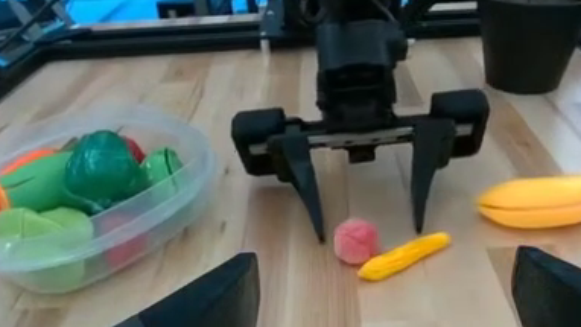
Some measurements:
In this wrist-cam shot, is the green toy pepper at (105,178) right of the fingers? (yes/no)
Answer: No
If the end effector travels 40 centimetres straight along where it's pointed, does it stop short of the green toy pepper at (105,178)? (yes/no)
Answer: No
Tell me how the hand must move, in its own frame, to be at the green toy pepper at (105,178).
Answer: Left: 15.8 centimetres; down: 4.6 centimetres; forward: 19.7 centimetres
